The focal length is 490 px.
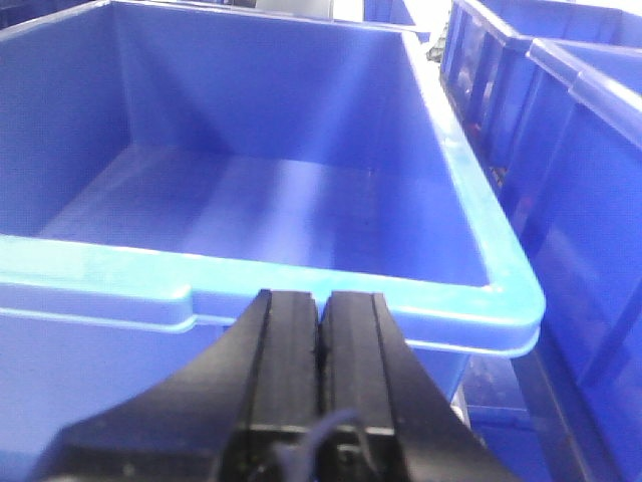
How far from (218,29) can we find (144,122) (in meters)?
0.141

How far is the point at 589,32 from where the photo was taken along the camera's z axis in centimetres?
101.7

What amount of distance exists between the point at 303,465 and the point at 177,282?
0.095 meters

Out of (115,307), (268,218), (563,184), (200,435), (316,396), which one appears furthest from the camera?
(268,218)

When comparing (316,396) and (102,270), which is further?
(102,270)

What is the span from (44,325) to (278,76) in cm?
44.3

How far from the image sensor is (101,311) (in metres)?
0.156

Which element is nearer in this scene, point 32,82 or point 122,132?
point 32,82

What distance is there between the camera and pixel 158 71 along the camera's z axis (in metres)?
0.563

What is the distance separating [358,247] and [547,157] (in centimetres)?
18.5

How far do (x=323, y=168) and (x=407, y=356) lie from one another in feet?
1.740

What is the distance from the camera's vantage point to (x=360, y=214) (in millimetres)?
537

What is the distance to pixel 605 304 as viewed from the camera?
1.058 ft

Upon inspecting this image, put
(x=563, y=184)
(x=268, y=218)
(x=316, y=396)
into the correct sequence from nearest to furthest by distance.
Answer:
1. (x=316, y=396)
2. (x=563, y=184)
3. (x=268, y=218)

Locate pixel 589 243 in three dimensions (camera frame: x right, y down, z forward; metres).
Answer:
(0.197, 0.017, 0.351)

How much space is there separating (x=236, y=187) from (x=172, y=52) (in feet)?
0.546

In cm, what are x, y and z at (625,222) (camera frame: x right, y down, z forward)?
(19.5, 0.2, 30.8)

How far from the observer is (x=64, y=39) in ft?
1.446

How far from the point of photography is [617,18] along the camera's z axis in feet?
3.326

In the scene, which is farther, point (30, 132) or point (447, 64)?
point (447, 64)

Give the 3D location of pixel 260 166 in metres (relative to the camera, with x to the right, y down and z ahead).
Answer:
(-0.060, -0.065, 0.605)

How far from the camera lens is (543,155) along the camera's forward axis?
0.431m

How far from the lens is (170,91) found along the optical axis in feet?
1.895
